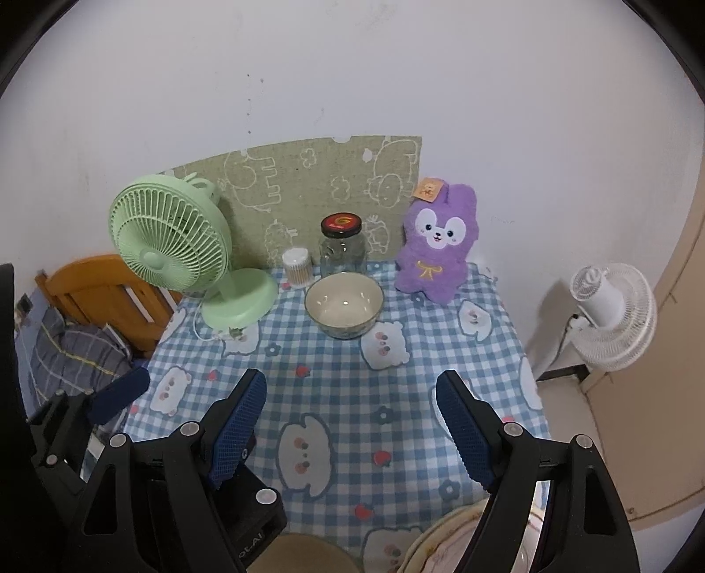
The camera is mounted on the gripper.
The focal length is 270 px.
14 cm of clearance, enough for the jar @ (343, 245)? yes
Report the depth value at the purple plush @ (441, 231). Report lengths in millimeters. About 438 mm.
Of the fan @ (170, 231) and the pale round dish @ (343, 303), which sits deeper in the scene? The pale round dish is the farther one.
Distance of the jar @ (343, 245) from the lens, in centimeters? I'd estimate 46.3 cm.
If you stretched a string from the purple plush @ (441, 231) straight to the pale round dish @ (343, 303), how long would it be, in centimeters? 21.1 cm
